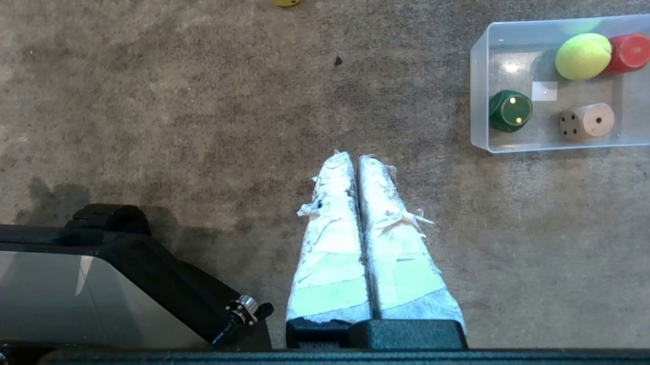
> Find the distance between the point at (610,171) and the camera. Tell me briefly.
54.0 centimetres.
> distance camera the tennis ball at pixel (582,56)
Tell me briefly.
Its depth is about 46.9 centimetres.
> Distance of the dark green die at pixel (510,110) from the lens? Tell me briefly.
The camera is 47.6 centimetres from the dark green die at pixel (510,110).
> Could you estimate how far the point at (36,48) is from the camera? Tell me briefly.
52.9 centimetres.
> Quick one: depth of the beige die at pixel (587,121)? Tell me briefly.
Somewhere near 48.0 centimetres.
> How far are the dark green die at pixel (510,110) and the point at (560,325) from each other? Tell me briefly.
About 39.6 centimetres, straight-line.
